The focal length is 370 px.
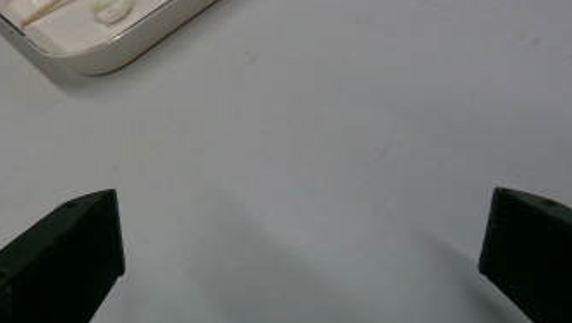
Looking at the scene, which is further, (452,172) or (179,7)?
(179,7)

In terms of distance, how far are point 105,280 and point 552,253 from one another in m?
0.090

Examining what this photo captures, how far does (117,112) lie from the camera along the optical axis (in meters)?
0.166

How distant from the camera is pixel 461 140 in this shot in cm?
13.3

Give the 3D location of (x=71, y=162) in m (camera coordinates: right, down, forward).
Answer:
(-0.090, 0.000, 0.152)

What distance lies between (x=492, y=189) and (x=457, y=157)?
0.050 feet

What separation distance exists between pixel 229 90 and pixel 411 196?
89mm

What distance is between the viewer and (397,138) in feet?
0.451

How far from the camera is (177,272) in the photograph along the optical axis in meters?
0.117

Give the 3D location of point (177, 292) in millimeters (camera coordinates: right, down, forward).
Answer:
(-34, 41, 113)

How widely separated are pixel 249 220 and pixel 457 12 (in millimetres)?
135

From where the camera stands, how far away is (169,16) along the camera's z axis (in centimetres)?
18.6

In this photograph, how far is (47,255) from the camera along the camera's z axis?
0.197ft

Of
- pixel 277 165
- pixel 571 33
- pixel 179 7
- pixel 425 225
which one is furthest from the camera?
pixel 179 7

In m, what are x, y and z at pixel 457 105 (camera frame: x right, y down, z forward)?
(0.064, -0.021, 0.143)

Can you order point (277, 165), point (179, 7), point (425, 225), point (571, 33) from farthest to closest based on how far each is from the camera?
point (179, 7), point (571, 33), point (277, 165), point (425, 225)

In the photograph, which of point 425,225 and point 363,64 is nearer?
point 425,225

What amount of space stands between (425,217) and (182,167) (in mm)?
88

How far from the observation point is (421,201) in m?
0.121

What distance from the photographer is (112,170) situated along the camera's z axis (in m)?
0.146

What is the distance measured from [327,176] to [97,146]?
0.098m

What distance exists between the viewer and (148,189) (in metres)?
0.138

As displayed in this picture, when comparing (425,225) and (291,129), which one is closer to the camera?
(425,225)
